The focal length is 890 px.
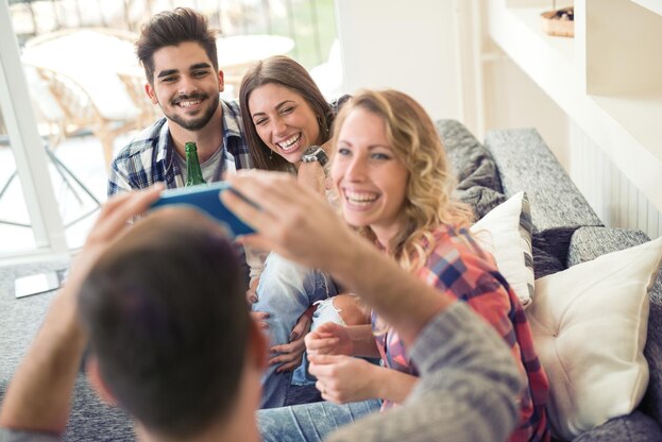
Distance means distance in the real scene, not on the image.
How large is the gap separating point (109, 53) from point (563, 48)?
2.72 m

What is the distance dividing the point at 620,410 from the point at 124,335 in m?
0.97

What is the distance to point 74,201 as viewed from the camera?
460 cm

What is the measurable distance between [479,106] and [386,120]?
276cm

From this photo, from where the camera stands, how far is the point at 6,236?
4.33 m

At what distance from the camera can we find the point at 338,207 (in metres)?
1.97

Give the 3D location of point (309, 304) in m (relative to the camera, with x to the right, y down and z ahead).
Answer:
(-0.05, 0.21, 2.26)

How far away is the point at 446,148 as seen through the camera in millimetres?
3080

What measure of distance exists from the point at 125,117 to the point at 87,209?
0.52 meters

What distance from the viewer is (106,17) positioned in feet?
16.5

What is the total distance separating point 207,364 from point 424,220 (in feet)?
2.62

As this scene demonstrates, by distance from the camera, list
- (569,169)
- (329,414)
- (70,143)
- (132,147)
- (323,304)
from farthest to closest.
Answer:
1. (70,143)
2. (569,169)
3. (132,147)
4. (323,304)
5. (329,414)

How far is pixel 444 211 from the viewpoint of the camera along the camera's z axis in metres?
1.55

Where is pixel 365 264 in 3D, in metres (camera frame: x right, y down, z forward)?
(0.03, 0.04, 0.81)

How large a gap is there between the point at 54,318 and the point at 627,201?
6.81ft

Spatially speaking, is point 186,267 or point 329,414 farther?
point 329,414

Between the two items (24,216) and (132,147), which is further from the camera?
(24,216)

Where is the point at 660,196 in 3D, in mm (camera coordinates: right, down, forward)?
(649, -49, 1755)

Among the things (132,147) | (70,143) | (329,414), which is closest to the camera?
(329,414)

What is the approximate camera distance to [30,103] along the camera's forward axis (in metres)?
3.95

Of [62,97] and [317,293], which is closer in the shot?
[317,293]

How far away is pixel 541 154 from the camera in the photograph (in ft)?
9.25

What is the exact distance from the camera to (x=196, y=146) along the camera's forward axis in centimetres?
239
